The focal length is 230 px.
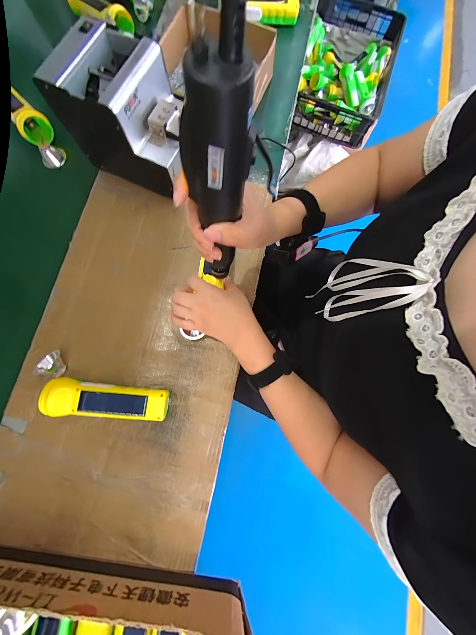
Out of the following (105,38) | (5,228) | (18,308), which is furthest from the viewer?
(18,308)

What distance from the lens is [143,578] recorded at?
0.30m

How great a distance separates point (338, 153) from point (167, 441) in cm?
129.4

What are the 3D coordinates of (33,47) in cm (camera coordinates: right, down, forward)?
(-63.7, -84.3, 72.1)

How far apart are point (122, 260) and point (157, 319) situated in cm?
12.8

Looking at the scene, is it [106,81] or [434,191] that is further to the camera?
[106,81]

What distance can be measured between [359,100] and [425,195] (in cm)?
105.1

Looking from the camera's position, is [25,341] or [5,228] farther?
[25,341]

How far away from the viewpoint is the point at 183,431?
35.5cm

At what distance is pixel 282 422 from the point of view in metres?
0.32

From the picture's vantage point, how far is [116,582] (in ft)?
0.94

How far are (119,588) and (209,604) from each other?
0.11 meters

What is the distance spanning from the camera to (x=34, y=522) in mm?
333

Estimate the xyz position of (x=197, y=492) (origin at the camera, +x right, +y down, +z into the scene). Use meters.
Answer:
(-0.059, 0.256, 0.339)

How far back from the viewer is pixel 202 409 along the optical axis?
1.183 feet

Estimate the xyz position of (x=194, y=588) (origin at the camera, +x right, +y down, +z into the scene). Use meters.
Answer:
(-0.055, 0.344, 0.293)

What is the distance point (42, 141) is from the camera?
0.43 metres

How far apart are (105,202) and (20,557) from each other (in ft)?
1.76

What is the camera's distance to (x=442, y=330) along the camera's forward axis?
16.3cm

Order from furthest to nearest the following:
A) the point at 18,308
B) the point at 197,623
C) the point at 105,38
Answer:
the point at 18,308, the point at 105,38, the point at 197,623

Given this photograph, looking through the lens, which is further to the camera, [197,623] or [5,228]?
[5,228]

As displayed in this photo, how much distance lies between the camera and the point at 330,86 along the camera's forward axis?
0.92 metres

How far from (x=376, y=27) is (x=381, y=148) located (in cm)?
131.6
